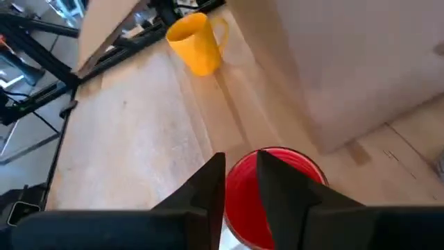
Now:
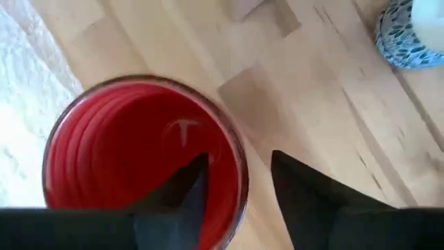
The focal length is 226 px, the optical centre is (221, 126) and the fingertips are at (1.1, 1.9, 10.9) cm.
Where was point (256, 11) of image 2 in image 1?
[338, 150]
